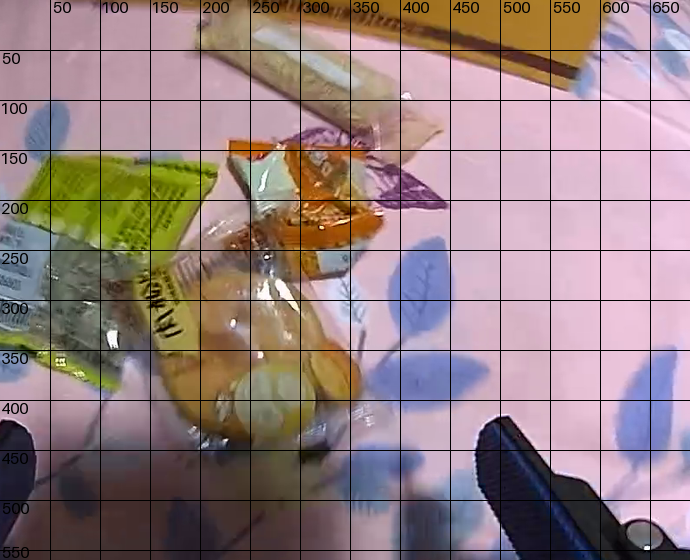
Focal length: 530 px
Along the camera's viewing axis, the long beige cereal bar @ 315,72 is 0.228 m out.
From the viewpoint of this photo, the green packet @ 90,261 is 0.181 m away.
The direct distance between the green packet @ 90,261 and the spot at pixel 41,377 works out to 0.049 m.
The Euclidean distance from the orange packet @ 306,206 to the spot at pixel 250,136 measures 0.064 m.
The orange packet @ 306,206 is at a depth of 0.194 m.
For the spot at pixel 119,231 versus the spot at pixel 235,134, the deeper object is the spot at pixel 235,134.
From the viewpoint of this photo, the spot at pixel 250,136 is 0.236 m away.
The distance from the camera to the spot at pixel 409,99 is 0.231 m.
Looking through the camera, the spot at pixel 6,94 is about 0.238 m away.
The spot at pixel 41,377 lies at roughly 0.176 m from the camera.
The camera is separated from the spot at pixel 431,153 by 0.241 m.
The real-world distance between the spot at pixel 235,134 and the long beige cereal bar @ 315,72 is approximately 0.047 m.
